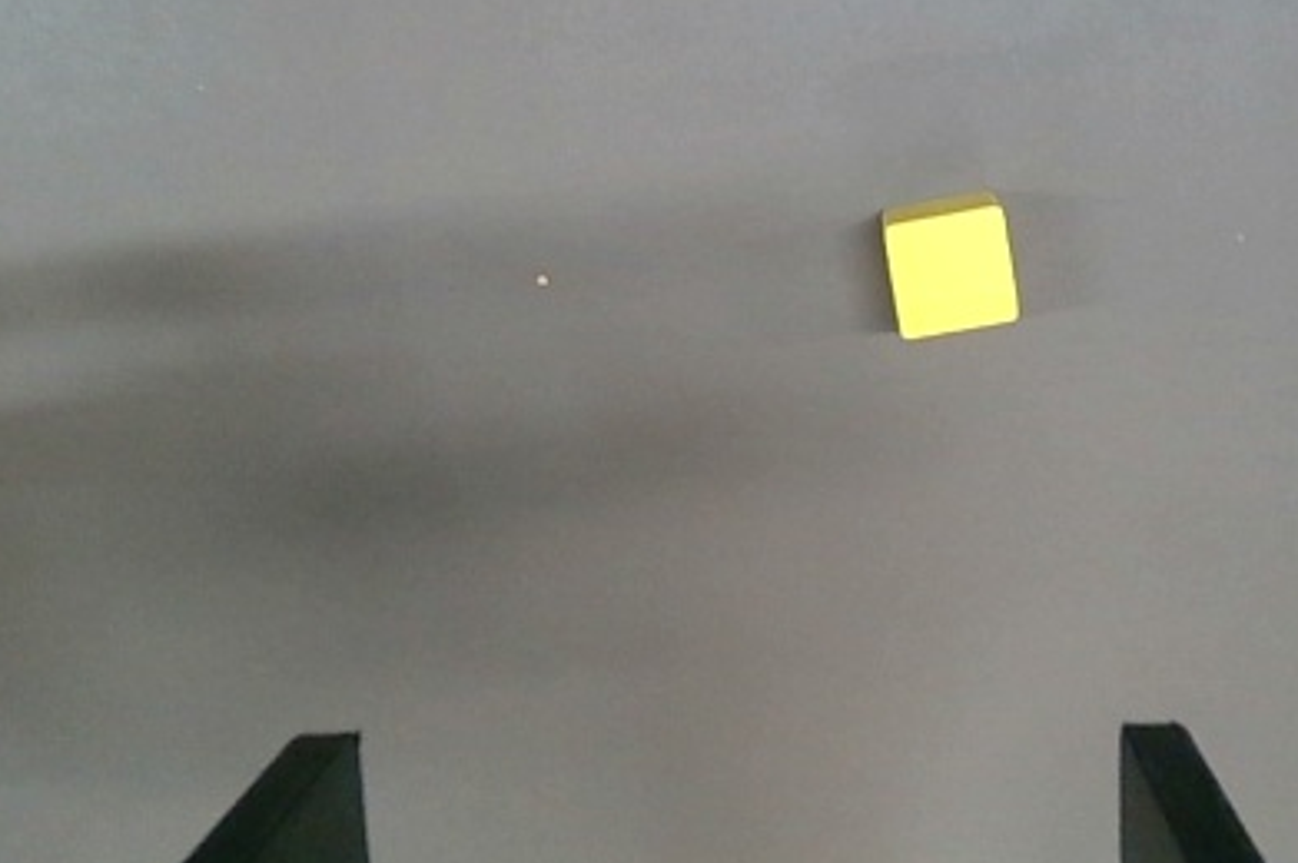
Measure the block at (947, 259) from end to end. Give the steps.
Physical size ≈ 5.7 cm
Edges: (939, 199), (958, 334)
Apparent size = √((958 − 939)² + (334 − 199)²) = 136 px
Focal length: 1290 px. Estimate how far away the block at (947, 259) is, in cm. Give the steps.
Distance from the camera = focal length × physical size / apparent size = 1290 × 5.7 / 136 = 54.1 cm
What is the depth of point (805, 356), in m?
0.587
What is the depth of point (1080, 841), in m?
0.634
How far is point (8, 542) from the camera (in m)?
0.619
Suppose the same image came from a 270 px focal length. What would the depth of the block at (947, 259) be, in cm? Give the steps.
Distance from the camera = focal length × physical size / apparent size = 270 × 5.7 / 136 = 11.3 cm
